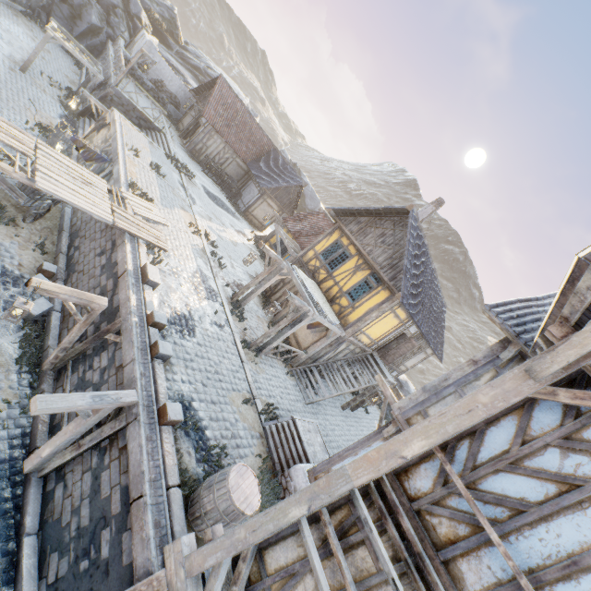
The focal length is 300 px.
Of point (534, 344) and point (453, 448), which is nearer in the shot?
point (453, 448)

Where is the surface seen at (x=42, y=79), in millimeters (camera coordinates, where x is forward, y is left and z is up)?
(19188, 16459, 14001)

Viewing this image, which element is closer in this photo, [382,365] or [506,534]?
[506,534]

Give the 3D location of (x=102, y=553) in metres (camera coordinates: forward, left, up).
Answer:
(5.35, 3.49, -4.67)

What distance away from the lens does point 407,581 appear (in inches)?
143

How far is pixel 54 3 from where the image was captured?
25.1 meters

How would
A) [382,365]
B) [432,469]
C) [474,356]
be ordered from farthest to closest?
[382,365]
[474,356]
[432,469]

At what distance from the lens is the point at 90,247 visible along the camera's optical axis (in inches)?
427

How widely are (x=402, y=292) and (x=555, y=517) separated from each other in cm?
956

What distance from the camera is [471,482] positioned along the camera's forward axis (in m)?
3.65

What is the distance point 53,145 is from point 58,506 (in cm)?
1699

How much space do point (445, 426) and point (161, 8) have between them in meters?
49.1

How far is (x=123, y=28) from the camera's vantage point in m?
28.4

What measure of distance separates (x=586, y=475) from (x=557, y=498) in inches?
15.7

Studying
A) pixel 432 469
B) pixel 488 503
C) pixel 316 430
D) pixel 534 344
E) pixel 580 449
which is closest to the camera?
pixel 580 449

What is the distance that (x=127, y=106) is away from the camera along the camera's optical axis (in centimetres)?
2059

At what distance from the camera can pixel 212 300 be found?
11984mm

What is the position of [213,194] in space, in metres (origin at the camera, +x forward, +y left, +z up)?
(22.88, 6.33, 7.83)

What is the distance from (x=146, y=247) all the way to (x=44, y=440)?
19.8 ft

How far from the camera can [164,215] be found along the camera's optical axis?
43.7 feet

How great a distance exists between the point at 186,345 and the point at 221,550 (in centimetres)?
572

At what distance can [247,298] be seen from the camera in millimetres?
13648

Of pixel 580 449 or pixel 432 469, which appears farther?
pixel 432 469
